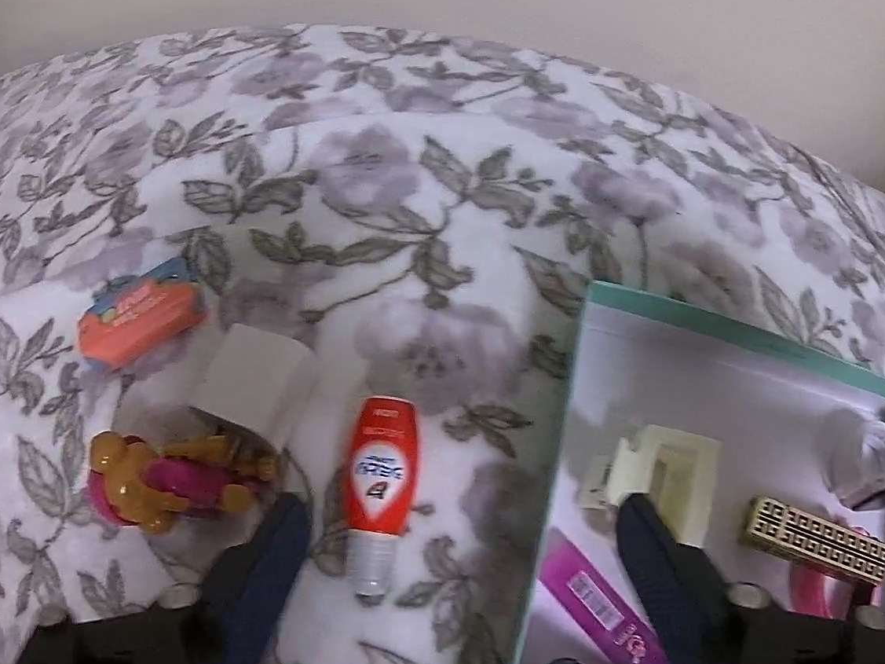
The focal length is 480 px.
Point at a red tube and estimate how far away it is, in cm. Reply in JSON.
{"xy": [379, 470], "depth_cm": 17.4}
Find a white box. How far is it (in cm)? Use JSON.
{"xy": [257, 376], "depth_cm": 17.9}
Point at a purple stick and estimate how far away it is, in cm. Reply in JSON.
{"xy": [607, 611], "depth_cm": 16.1}
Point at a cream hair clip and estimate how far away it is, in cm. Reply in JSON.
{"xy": [666, 478], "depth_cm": 17.1}
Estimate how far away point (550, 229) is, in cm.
24.6
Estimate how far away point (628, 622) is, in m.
0.159
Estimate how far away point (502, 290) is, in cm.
23.0
